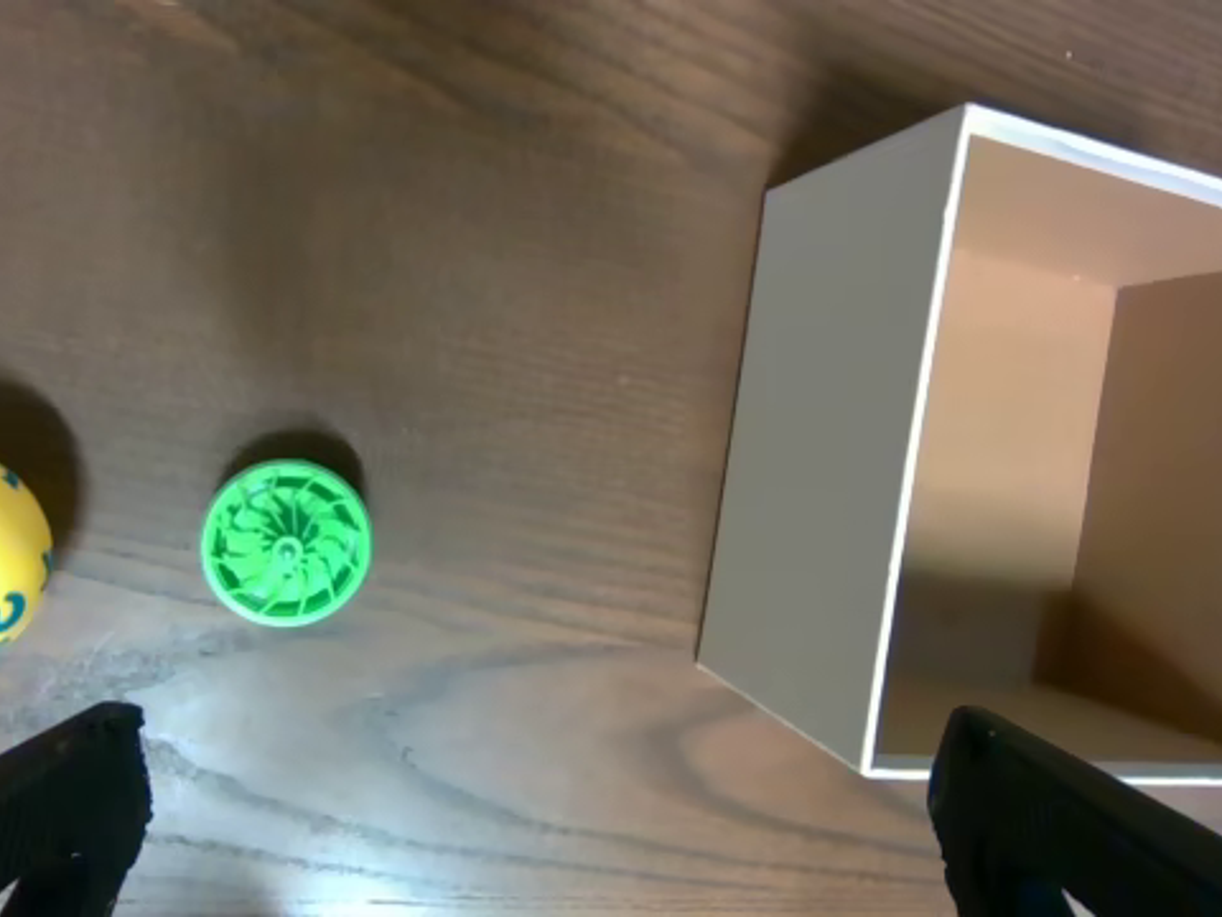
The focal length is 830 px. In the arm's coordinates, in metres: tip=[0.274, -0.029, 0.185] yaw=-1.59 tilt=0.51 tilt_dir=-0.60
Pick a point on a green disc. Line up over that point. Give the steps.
Green disc: at (286, 518)
Where the gripper would land: (364, 546)
Error right in the picture ≈ -0.024 m
Error up in the picture ≈ 0.010 m
Picture right, in the arm's axes = (cos(yaw), sin(yaw)) = (cos(-1.59), sin(-1.59)) = (-0.019, -1.000)
Picture up, in the arm's axes = (-sin(yaw), cos(yaw)) = (1.000, -0.019)
Move = error right * picture right + error up * picture up = -0.024 * (-0.019, -1.000) + 0.010 * (1.000, -0.019) = (0.010, 0.024) m
New position = tip + move = (0.274, -0.029) + (0.010, 0.024) = (0.284, -0.005) m
Distance to move = sqrt(0.010^2 + 0.024^2) = 0.026 m
Lined up already (within 0.02 m)? 0.026 >= 0.02, so no
